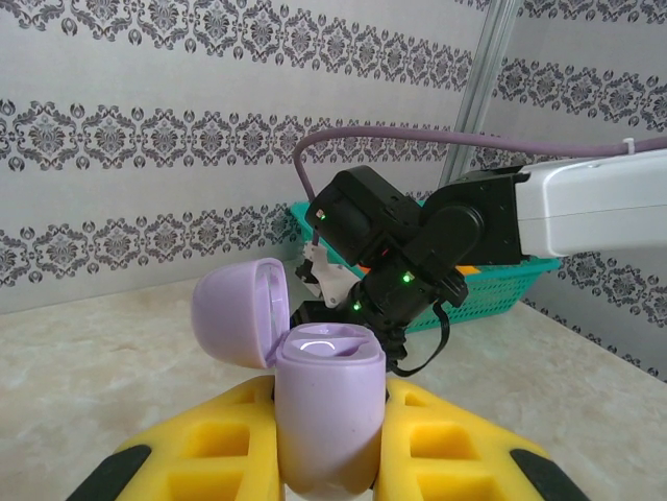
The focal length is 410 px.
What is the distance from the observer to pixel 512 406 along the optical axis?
0.466 metres

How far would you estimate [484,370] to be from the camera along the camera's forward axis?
51.9 centimetres

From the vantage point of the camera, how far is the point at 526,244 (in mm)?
261

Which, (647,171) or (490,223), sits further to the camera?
(490,223)

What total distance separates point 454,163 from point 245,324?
0.830m

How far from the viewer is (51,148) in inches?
16.87

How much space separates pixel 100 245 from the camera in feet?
1.647

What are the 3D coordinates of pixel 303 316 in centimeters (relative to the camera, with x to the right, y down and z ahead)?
(-2.1, 5.7, 37.3)

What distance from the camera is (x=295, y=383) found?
0.068 m

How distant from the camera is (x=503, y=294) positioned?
601 mm

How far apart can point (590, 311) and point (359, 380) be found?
0.769 metres

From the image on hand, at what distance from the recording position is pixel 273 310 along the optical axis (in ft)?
0.293

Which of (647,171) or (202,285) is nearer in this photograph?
(202,285)

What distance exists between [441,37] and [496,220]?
0.553 m

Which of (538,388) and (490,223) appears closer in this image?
(490,223)

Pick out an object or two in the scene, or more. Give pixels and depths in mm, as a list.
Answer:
- purple charging case (325, 365): 67 mm

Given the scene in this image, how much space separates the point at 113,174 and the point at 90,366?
217 millimetres

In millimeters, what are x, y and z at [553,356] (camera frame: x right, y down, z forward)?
(317, 143, 567)
